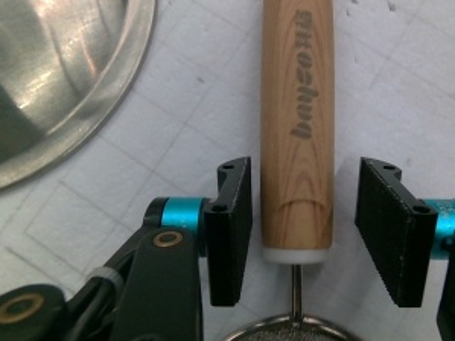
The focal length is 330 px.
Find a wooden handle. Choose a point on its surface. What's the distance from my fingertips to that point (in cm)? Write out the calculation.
Where the fingertips would meet: at (302, 190), depth ≈ 11.4 cm
Wooden handle: at (297, 93), depth ≈ 9.7 cm
Forward = object depth - fingertip depth = 9.7 - 11.4 = -1.7 cm
Right of the fingertips ≈ -0.3 cm
Down from the fingertips ≈ -3.0 cm
Total distance = sqrt(forward^2 + right^2 + down^2) = sqrt((-1.7)^2 + (-0.3)^2 + (-3.0)^2) = 3.5 cm
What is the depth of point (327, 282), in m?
0.108
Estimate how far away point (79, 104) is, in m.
0.114
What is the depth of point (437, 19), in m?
0.121
